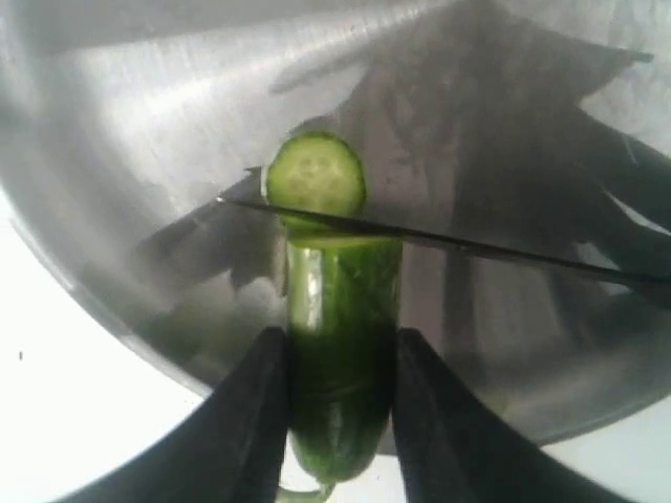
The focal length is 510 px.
the steel plate located at x=127, y=116 left-right relation to gripper: left
the dark green vegetable located at x=341, y=357 distance (gripper tips) (cm): 1.9
Own-frame vertical gripper shift toward the steel plate located at x=127, y=116: up
